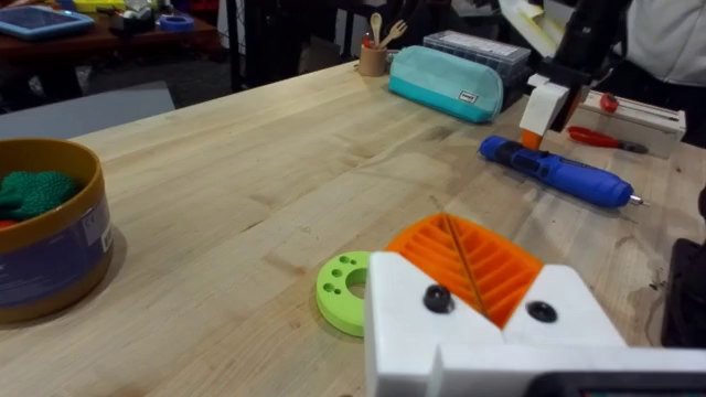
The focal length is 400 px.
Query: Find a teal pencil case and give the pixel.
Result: (447, 79)
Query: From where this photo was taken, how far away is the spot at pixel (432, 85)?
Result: 28.6 inches
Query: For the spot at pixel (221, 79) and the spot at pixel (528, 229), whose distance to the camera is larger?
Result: the spot at pixel (221, 79)
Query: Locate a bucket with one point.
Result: (50, 259)
